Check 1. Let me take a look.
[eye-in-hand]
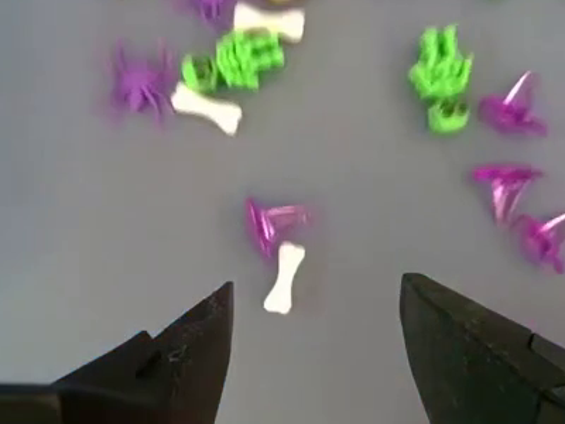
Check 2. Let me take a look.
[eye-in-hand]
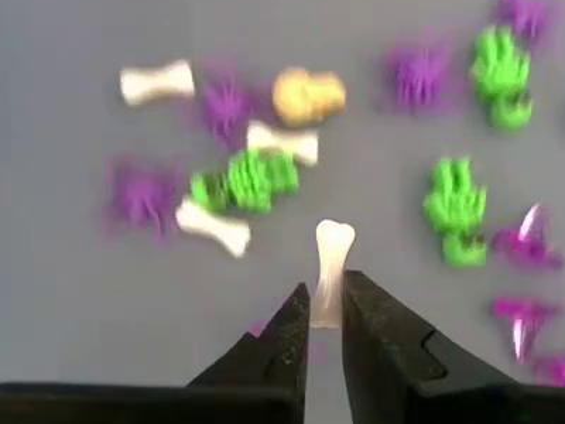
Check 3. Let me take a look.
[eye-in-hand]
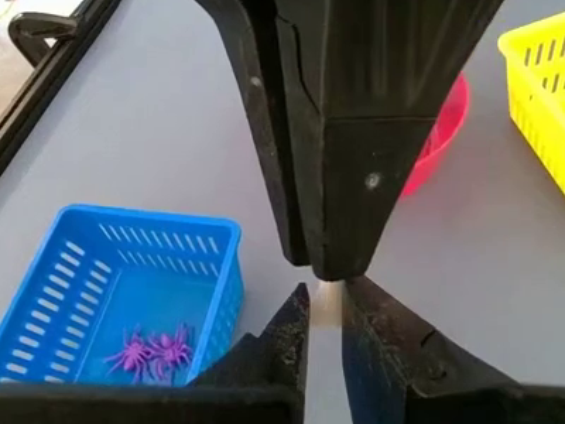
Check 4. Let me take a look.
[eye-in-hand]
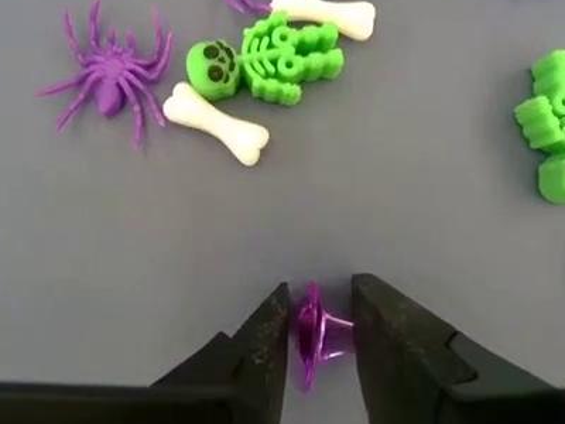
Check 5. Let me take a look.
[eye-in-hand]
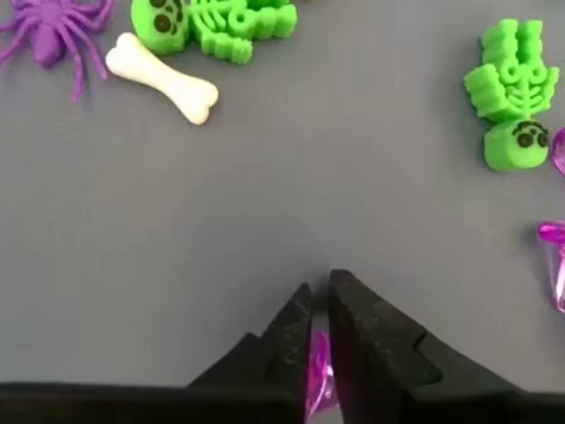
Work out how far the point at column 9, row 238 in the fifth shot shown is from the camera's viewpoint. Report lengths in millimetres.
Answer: That's 97 millimetres.
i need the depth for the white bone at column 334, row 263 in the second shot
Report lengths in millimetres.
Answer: Somewhere near 104 millimetres.
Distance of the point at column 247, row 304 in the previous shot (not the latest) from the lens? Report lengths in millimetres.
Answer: The point at column 247, row 304 in the previous shot (not the latest) sits about 107 millimetres away.
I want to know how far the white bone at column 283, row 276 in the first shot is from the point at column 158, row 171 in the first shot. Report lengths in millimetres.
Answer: Looks like 58 millimetres.
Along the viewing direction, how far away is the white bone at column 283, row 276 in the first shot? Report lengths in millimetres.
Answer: About 162 millimetres from the camera.
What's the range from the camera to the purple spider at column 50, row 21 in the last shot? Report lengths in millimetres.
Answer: The purple spider at column 50, row 21 in the last shot sits about 95 millimetres away.
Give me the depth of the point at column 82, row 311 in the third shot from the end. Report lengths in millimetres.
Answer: It's roughly 265 millimetres from the lens.
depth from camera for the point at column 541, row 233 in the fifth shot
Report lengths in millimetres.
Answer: Its depth is about 113 millimetres.
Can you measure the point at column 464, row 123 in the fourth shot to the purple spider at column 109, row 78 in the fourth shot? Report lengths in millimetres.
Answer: 84 millimetres
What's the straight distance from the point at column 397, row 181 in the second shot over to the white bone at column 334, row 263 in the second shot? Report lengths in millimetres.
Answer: 68 millimetres
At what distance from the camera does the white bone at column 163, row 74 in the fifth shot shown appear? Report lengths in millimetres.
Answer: It's 98 millimetres away.
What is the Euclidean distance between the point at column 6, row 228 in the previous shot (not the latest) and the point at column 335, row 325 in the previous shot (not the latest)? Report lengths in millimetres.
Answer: Looks like 80 millimetres.
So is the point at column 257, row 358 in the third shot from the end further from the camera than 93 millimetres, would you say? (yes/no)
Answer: No
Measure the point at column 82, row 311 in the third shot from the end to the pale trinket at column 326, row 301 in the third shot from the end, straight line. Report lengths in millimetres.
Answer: About 215 millimetres apart.
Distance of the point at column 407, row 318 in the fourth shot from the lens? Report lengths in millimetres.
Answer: It's roughly 80 millimetres from the lens.
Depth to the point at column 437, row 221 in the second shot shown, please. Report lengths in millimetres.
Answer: It's 155 millimetres away.
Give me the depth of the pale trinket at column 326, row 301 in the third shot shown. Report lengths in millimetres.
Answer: The pale trinket at column 326, row 301 in the third shot shown sits about 98 millimetres away.
